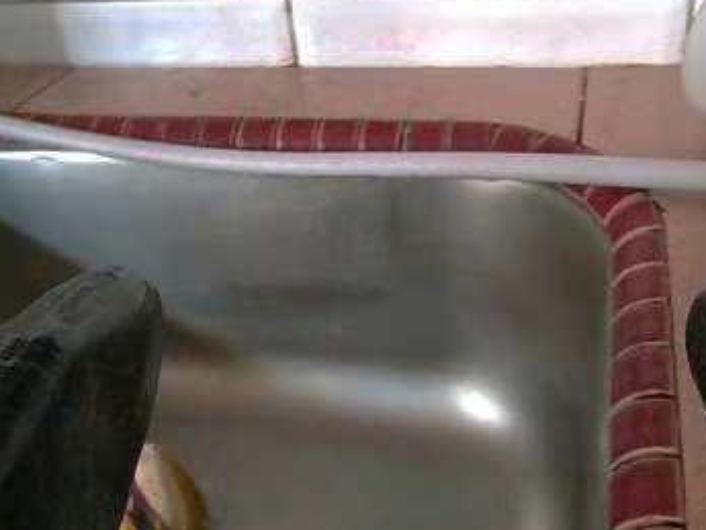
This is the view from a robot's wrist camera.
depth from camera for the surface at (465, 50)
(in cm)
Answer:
40.0 centimeters
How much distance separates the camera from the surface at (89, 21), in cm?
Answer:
44.6 centimeters
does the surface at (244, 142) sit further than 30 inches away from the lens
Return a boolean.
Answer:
false
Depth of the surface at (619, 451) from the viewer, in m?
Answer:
0.199 meters
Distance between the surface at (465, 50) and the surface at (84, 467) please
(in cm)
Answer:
35.6 centimeters
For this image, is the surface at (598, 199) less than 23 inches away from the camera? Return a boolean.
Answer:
true
